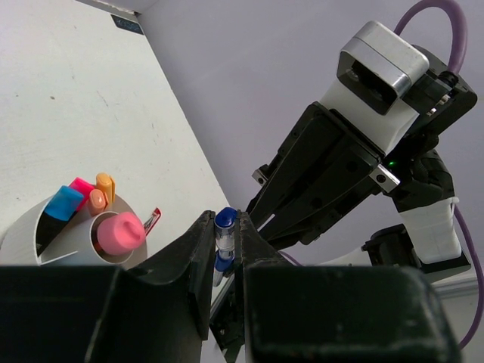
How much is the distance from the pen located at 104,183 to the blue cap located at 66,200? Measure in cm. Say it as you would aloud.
five centimetres
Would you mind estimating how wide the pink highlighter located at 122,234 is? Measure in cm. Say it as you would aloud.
five centimetres
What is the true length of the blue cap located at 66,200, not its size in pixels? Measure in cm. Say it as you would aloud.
four centimetres
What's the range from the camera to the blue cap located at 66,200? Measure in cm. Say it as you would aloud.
thirty-one centimetres
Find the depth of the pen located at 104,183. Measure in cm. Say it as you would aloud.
thirty-five centimetres
